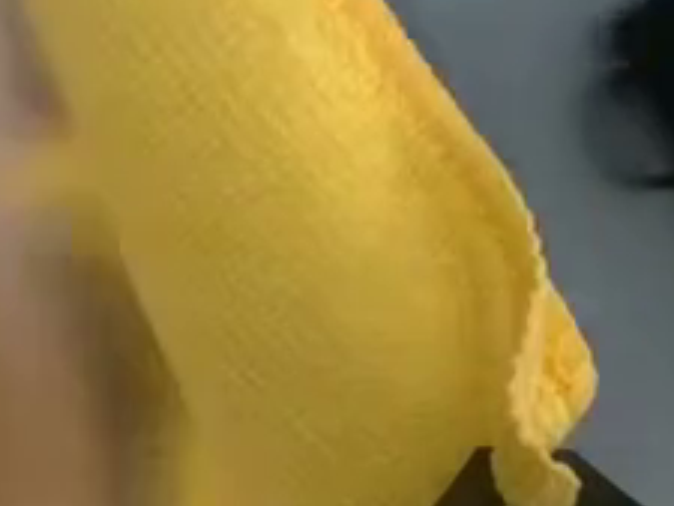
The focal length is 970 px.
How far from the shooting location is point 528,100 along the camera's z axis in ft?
6.80

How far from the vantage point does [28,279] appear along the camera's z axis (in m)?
0.37

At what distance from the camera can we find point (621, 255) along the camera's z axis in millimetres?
2042

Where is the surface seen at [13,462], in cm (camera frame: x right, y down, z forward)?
(-10.8, 7.1, 33.8)

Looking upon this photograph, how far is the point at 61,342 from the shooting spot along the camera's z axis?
364mm

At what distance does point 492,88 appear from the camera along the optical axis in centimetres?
202.7

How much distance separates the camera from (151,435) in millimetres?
369

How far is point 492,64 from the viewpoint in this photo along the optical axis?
2055 mm

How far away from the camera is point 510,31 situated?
6.943 feet

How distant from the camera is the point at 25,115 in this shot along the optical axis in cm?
39.1
